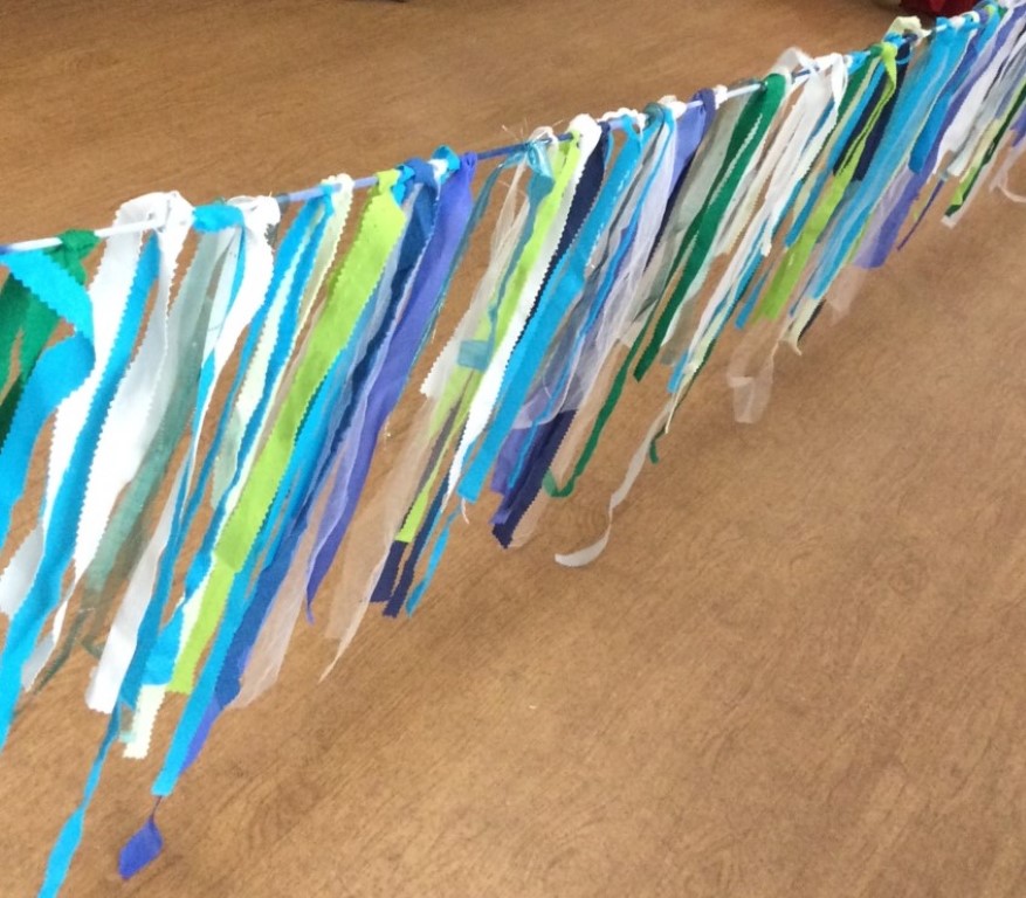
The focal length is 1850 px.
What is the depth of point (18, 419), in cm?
100.9
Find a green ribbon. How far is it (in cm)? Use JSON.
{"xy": [295, 409], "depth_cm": 116.9}
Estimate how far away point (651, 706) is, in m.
1.577
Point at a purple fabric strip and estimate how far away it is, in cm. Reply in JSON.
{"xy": [394, 366], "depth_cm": 121.4}
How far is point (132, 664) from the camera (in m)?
1.235
